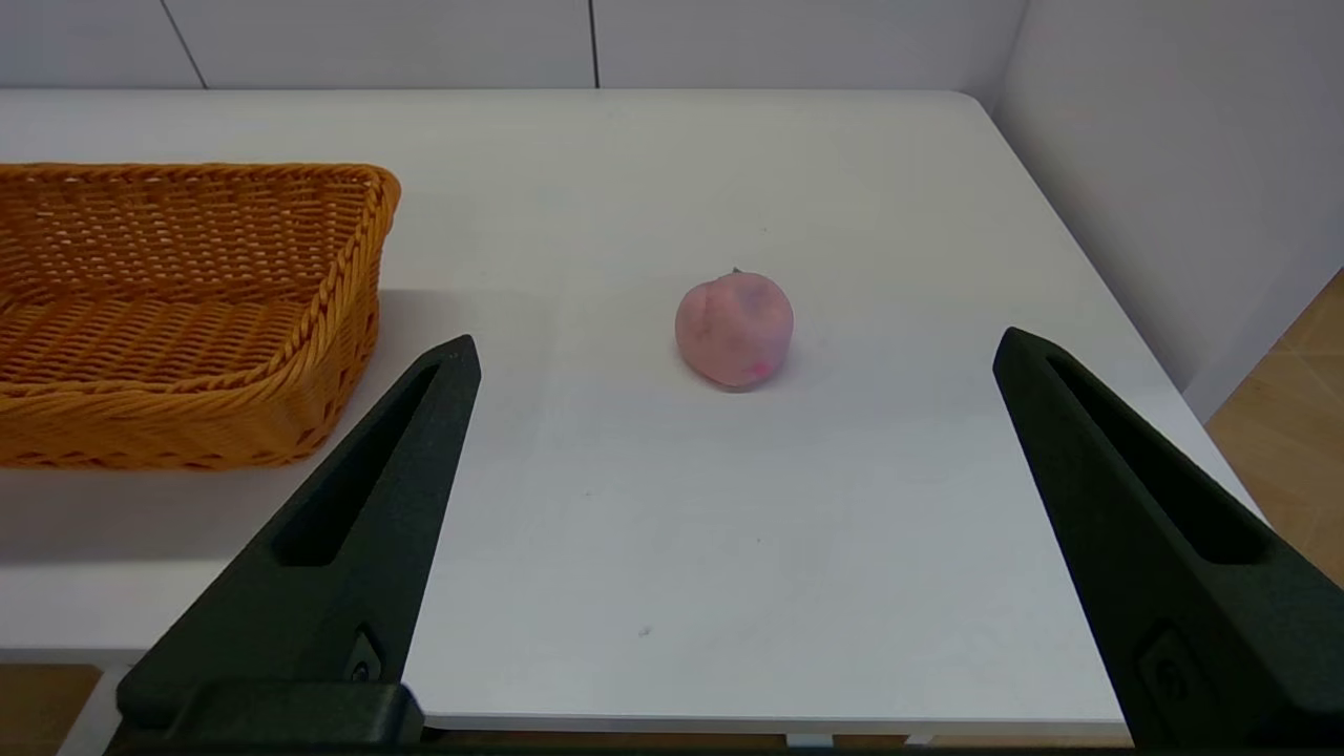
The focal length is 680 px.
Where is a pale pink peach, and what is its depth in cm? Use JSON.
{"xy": [732, 327], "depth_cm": 36.4}
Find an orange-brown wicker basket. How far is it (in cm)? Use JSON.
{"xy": [174, 305], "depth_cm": 44.3}
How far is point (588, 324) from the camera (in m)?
0.44
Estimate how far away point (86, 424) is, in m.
0.31
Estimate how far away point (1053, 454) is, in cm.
10.3
